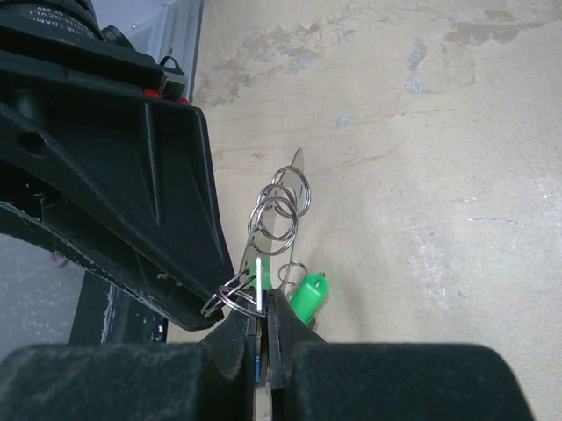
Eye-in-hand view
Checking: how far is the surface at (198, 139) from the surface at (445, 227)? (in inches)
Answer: ~7.7 inches.
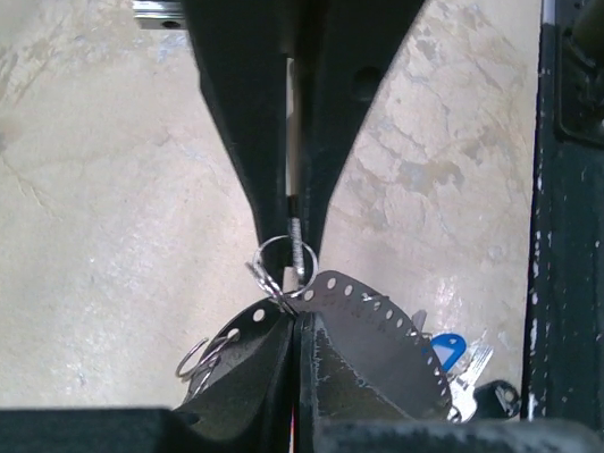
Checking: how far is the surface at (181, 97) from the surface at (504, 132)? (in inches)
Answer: ~9.4 inches.
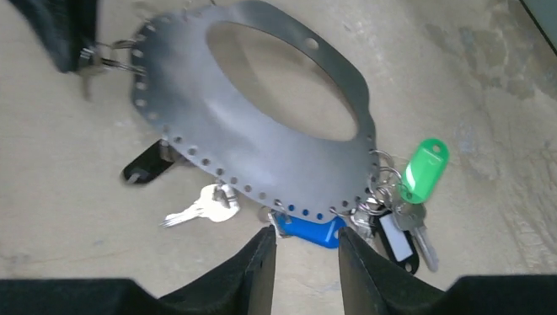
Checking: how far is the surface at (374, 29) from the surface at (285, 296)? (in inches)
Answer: ~7.7 inches.
